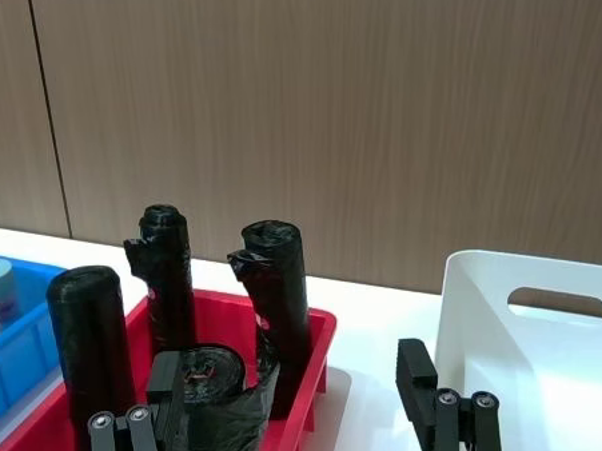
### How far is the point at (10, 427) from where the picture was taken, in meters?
0.429

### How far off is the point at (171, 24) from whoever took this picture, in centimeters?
57.9

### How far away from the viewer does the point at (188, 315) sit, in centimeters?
45.8

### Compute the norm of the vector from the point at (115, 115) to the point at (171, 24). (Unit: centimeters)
14.2

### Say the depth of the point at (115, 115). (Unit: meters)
0.647

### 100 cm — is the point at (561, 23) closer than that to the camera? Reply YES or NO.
YES.

